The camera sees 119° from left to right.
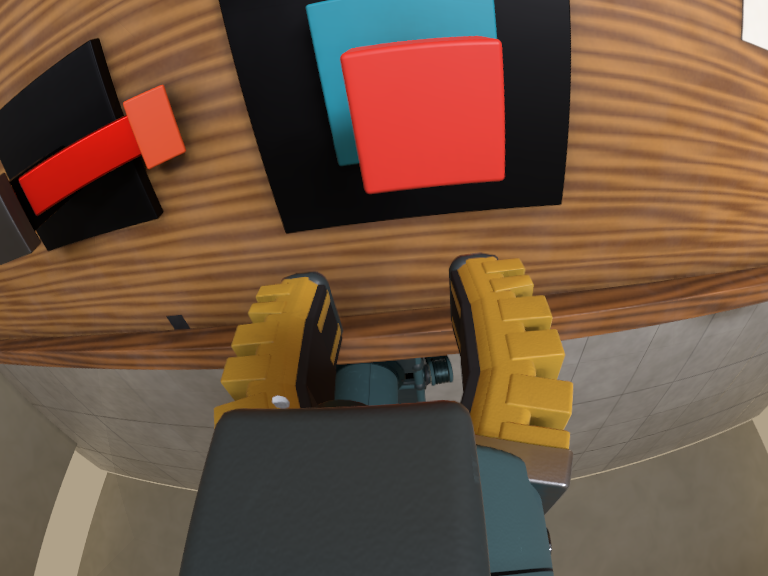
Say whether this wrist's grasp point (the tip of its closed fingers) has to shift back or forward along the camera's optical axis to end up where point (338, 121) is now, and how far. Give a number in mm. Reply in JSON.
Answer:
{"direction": "forward", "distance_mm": 87}

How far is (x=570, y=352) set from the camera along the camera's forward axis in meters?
1.66

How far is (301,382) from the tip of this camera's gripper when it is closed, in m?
0.05

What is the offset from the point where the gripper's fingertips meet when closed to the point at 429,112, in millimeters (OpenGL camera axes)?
(12, 67, 19)

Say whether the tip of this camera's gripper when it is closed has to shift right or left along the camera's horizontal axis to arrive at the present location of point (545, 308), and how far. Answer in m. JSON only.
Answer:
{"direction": "right", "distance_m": 0.043}

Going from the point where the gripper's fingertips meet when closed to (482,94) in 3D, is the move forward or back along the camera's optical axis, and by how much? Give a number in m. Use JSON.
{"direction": "back", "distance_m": 0.024}

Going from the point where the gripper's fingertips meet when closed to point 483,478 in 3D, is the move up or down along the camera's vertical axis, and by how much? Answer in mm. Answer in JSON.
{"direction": "down", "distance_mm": 22}

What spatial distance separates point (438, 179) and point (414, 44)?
4.8 centimetres

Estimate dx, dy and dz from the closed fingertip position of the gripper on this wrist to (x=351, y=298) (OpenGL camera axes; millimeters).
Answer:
(-36, -1, -246)

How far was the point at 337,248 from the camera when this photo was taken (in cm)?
33.6

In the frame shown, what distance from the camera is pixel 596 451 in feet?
8.39

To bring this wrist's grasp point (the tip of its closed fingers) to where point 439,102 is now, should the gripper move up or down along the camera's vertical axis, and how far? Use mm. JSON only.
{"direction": "up", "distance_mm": 70}

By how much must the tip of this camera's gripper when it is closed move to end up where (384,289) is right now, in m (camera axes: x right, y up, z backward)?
(-0.002, 0.008, -0.238)

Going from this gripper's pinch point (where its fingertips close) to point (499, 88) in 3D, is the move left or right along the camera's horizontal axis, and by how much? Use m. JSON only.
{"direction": "right", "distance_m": 0.035}

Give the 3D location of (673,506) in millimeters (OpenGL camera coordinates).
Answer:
(2914, -2200, -2446)

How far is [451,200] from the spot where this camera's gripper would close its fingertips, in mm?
184

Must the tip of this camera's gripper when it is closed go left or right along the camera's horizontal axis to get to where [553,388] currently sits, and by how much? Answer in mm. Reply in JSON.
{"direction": "right", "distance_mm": 37}

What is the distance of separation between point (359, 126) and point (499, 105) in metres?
0.05

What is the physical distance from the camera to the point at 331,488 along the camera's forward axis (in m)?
0.03

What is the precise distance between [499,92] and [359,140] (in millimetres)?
50
